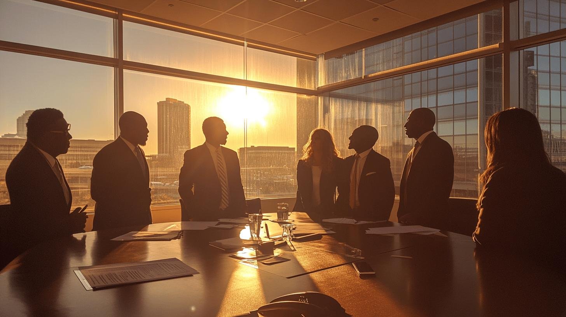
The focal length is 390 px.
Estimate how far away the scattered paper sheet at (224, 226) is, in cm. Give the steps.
Edges: (209, 227), (237, 226)
Physical size across the view ≈ 18.0 cm
Size in the image = √((237 − 209)² + (227 − 226)²) = 28 px
Distance = focal length × physical size ÷ size in the image = 390 × 18.0 ÷ 28 = 250.7 cm
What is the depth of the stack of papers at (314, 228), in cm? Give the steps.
Edges: (293, 231), (335, 232)
Physical size across the view ≈ 26.3 cm
Size in the image = √((335 − 293)² + (232 − 231)²) = 42 px
Distance = focal length × physical size ÷ size in the image = 390 × 26.3 ÷ 42 = 244.2 cm
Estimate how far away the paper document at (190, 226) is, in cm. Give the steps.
Edges: (165, 226), (215, 225)
Physical size across the view ≈ 33.7 cm
Size in the image = √((215 − 165)² + (226 − 225)²) = 50 px
Distance = focal length × physical size ÷ size in the image = 390 × 33.7 ÷ 50 = 262.9 cm
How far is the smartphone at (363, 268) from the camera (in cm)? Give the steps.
Edges: (351, 263), (375, 273)
Physical size across the view ≈ 9.9 cm
Size in the image = √((375 − 351)² + (273 − 263)²) = 26 px
Distance = focal length × physical size ÷ size in the image = 390 × 9.9 ÷ 26 = 148.5 cm
